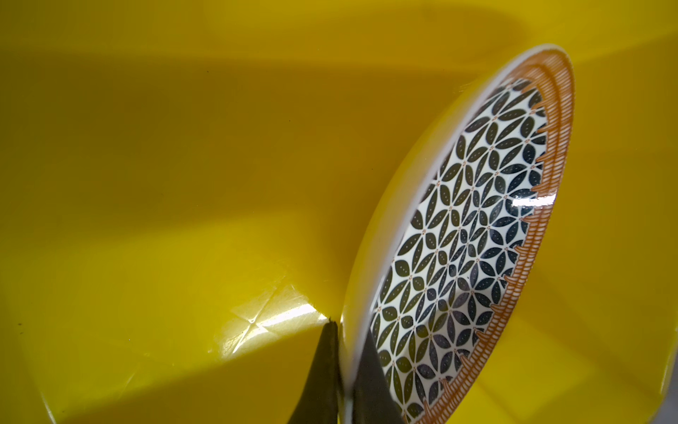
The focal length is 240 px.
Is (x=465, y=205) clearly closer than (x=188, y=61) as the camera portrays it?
No

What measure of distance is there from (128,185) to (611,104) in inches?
11.56

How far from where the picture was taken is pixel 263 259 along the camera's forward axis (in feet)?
0.448

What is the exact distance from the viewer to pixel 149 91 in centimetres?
10.4

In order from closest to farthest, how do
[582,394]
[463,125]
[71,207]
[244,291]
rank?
[463,125]
[71,207]
[244,291]
[582,394]

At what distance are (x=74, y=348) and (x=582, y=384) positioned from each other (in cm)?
31.3

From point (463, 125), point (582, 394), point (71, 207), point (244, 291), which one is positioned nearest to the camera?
point (463, 125)

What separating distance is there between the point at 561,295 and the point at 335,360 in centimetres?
23.4

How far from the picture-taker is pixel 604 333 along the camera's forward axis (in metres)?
0.184

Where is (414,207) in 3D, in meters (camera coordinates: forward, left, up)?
(0.064, -0.019, -0.001)

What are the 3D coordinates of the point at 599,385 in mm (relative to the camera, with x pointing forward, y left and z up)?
(173, -187, -124)

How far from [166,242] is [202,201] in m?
0.025

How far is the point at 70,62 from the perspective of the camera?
0.302 feet

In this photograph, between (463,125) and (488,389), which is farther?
(488,389)

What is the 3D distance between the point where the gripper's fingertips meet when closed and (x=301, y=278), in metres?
0.059

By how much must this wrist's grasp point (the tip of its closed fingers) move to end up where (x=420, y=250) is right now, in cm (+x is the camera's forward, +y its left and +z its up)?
(3.8, -4.4, 2.7)

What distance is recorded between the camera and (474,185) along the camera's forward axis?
0.467 feet

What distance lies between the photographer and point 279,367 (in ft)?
0.498

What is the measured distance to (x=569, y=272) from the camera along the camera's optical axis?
0.198 m

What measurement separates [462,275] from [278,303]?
129 millimetres

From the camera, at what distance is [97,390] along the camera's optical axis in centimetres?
11.6

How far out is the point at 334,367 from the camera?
2.79 inches

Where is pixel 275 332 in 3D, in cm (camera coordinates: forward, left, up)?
(14.7, 4.1, -7.5)

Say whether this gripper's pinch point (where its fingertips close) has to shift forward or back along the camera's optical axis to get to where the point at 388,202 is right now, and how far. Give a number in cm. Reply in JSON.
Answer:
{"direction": "back", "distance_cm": 2.6}

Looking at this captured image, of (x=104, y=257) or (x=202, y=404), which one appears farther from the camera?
(x=202, y=404)

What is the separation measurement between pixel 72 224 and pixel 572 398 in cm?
31.1

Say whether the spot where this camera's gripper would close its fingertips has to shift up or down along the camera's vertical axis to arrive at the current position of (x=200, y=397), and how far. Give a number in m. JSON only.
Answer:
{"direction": "down", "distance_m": 0.053}
